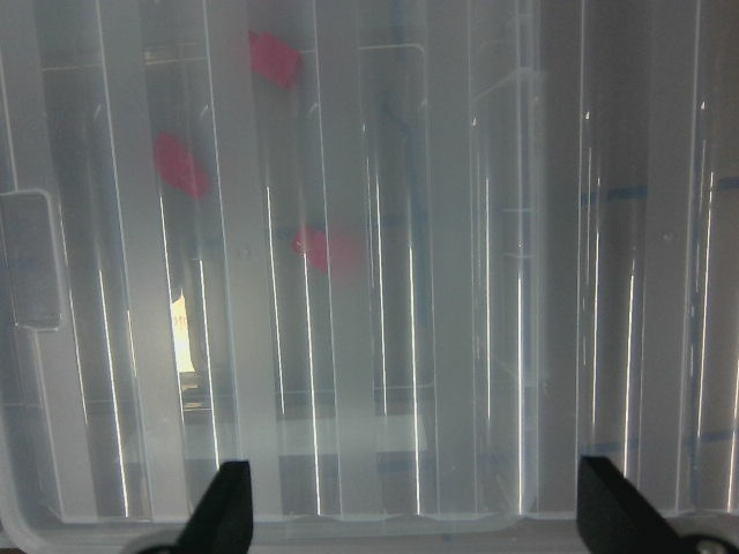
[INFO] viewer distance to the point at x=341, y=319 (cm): 32.7
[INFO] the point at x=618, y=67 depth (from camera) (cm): 29.8
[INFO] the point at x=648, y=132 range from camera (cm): 30.3
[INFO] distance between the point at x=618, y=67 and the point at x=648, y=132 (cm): 4.0
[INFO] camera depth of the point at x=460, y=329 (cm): 32.6
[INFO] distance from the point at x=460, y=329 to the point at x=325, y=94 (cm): 16.1
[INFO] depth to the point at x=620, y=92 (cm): 30.0
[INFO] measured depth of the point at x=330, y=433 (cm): 33.9
